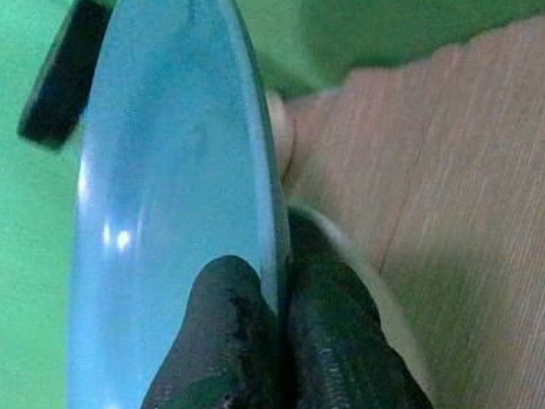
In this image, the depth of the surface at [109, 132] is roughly 24 cm.
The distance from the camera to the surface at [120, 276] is 25 cm.
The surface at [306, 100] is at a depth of 37 cm.
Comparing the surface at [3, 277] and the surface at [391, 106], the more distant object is the surface at [3, 277].
